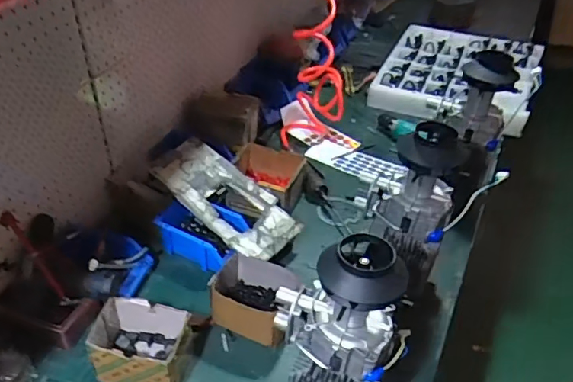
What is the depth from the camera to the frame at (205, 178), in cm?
105.3
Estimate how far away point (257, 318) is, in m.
0.884
